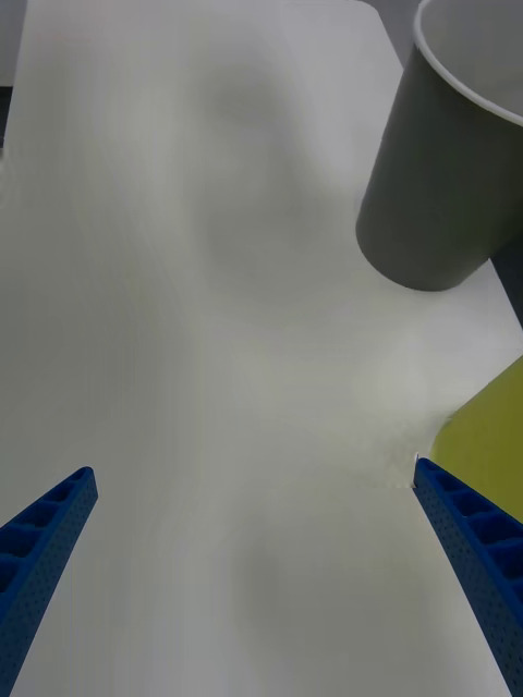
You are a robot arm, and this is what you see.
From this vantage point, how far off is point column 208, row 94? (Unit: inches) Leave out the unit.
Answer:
24.6
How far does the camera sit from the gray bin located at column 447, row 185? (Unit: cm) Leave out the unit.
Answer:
36.7
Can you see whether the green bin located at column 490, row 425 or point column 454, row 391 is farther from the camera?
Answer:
point column 454, row 391
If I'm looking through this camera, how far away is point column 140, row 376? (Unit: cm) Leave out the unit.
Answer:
41.7
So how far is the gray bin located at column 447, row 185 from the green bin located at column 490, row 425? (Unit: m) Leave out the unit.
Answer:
0.205
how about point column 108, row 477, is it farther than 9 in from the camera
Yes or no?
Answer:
yes
